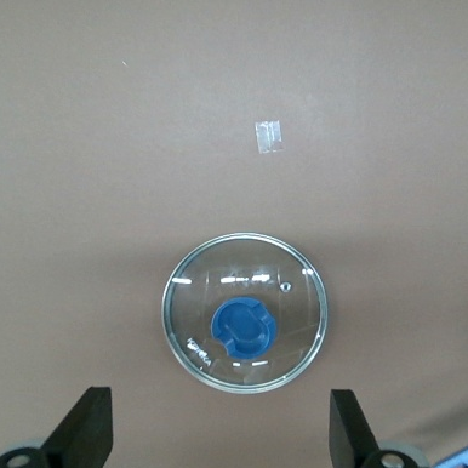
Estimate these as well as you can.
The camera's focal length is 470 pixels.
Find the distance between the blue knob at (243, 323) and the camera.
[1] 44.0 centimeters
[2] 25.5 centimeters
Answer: 1
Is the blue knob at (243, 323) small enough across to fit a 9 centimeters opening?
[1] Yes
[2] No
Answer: 1
